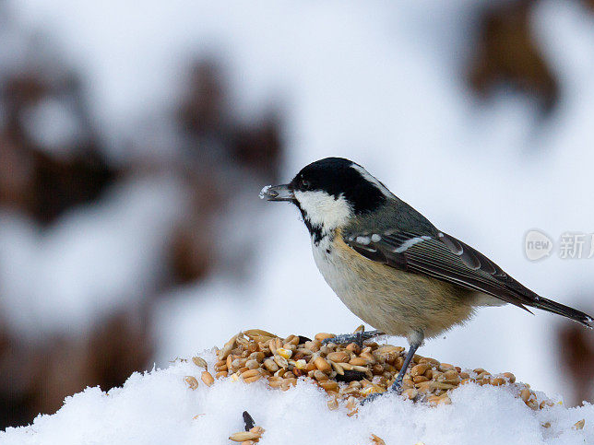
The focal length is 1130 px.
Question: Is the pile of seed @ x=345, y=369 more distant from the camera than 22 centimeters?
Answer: yep

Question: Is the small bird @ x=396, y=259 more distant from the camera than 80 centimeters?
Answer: nope

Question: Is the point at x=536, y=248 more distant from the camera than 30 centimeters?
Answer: yep

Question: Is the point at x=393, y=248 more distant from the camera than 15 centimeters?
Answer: yep

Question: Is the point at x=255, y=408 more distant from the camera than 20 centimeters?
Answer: yep

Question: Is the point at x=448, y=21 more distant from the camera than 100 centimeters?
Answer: nope

